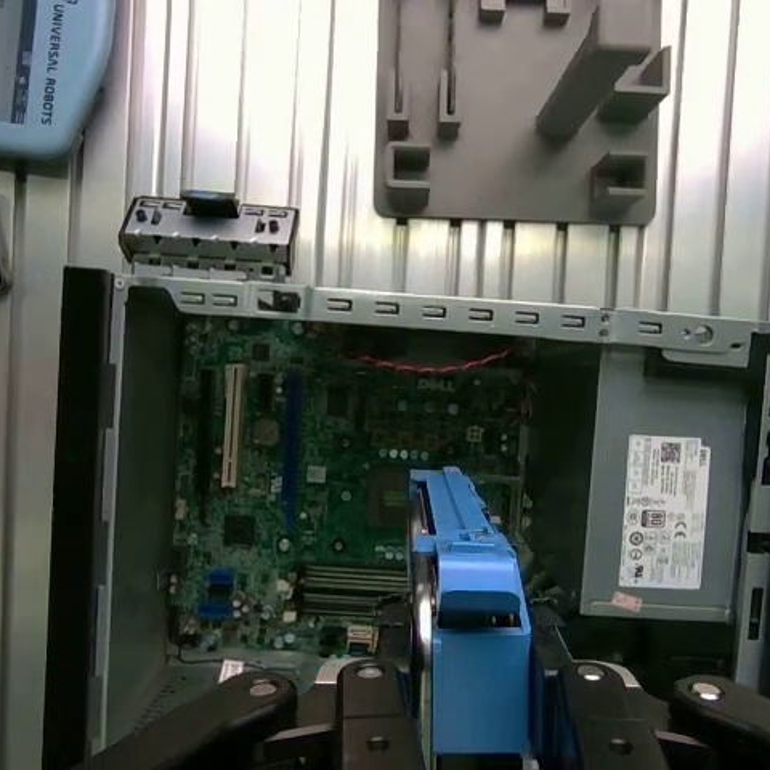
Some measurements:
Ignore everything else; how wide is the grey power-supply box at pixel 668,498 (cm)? 7.7 centimeters
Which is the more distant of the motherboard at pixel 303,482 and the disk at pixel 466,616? the motherboard
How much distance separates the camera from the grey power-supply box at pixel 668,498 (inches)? 12.6 inches
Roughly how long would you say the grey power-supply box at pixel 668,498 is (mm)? 121 millimeters
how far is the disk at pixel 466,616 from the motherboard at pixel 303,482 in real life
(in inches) 13.0 inches
